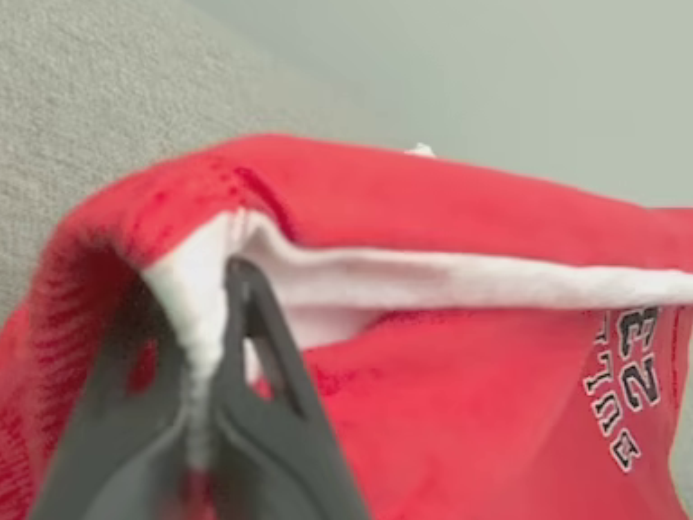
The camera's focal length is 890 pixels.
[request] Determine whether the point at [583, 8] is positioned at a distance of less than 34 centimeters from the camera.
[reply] No
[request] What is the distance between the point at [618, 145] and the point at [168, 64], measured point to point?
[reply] 74.2 centimeters
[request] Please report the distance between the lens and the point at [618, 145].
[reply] 94.1 centimeters
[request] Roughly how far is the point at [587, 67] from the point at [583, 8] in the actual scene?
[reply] 7.4 centimeters
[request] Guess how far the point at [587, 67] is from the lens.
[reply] 83.5 centimeters
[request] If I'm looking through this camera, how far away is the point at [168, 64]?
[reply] 27.5 centimeters
